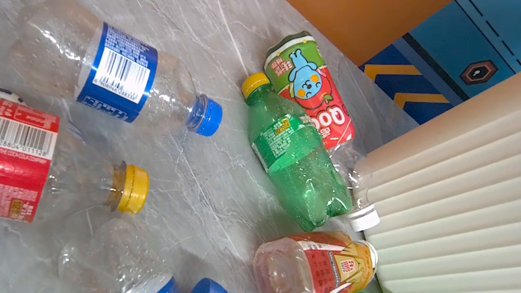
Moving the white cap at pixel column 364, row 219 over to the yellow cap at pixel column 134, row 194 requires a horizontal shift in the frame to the left.
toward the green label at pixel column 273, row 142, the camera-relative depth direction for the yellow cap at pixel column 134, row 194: farther
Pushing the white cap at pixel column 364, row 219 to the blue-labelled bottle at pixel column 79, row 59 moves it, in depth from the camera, closer
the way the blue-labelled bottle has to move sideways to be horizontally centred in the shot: right.
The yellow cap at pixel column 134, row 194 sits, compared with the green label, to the left in the photo.
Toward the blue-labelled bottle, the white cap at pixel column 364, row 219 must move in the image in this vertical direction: up.
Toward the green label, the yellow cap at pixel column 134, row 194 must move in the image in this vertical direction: up.
